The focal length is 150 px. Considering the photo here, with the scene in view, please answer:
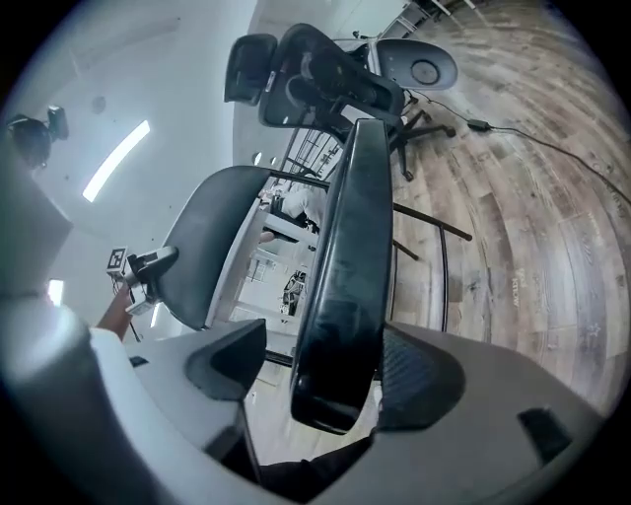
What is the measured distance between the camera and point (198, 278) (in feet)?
1.544

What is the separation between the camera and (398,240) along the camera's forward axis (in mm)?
831

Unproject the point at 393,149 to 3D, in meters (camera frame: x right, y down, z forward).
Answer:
(0.581, -0.747, 0.917)

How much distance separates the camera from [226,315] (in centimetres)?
50.8

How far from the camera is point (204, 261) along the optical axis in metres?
0.489

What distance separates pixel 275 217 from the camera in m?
0.699

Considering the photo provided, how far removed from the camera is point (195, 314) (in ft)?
1.438

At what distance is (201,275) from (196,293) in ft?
0.230

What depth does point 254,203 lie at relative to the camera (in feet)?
2.040

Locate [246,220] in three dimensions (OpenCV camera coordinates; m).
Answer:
(-0.295, -0.122, 0.594)

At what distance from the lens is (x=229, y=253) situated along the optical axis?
537 mm

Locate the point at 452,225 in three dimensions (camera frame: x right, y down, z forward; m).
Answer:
(0.616, -0.107, 0.532)

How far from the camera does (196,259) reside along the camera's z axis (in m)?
0.484
